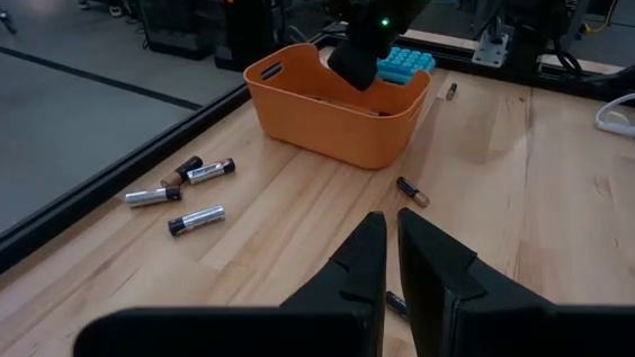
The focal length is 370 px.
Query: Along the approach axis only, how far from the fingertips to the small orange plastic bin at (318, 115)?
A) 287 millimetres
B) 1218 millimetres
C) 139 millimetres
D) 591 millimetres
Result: A)
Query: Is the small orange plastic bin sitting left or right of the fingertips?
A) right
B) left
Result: B)
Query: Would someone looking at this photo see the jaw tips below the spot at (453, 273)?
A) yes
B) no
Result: B)
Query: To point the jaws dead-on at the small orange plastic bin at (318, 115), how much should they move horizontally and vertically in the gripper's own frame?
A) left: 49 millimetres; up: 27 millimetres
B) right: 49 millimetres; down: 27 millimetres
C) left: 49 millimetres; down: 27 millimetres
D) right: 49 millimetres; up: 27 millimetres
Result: C)
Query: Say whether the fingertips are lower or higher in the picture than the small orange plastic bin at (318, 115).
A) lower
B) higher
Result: A)
